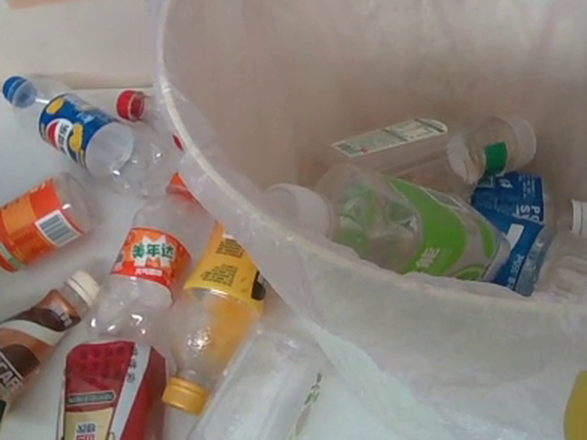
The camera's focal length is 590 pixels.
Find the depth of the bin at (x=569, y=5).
33.9 cm
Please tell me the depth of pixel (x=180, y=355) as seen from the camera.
42.8 cm
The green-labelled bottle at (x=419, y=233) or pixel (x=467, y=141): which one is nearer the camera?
The green-labelled bottle at (x=419, y=233)
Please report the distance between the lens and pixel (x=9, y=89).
61.1 cm
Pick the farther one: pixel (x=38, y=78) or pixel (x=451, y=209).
Pixel (x=38, y=78)
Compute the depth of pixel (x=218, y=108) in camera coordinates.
25.2 cm
